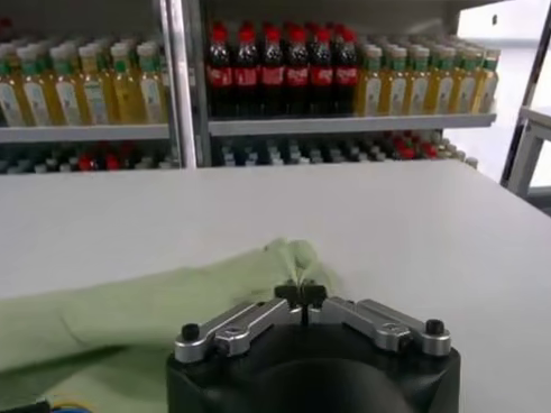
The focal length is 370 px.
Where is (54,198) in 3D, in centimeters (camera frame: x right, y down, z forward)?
(-27.9, -1.1, 48.2)

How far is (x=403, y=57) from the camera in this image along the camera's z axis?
1.041m

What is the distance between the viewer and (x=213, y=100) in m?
1.045

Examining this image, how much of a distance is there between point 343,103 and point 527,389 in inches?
37.71

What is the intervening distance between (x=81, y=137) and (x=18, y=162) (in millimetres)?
331

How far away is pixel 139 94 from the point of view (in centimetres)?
102.6

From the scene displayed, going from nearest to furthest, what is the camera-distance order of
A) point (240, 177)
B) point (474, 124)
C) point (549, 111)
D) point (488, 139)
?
point (240, 177)
point (549, 111)
point (474, 124)
point (488, 139)

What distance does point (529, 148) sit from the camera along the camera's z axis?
98.0 cm

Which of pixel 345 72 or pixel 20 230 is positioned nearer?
pixel 20 230

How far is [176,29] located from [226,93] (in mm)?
226

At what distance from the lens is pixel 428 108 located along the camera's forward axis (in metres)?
1.114

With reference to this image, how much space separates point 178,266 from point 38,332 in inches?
4.68

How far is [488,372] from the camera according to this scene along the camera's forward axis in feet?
0.806

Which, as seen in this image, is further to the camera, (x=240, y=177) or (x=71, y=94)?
(x=71, y=94)

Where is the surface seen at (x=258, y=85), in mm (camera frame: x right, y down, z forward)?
(-46, -338, 1051)

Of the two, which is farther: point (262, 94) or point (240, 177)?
point (262, 94)

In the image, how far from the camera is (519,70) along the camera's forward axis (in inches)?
63.14

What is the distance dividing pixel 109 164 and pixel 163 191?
678 mm

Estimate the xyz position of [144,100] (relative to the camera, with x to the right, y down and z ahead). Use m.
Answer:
(-0.355, -0.287, 1.026)

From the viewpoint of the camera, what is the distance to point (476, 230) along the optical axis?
408 millimetres

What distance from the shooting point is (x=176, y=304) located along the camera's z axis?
0.299 metres

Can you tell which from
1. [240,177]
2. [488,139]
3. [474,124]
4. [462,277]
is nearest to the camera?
[462,277]

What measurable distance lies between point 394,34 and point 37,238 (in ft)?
4.405
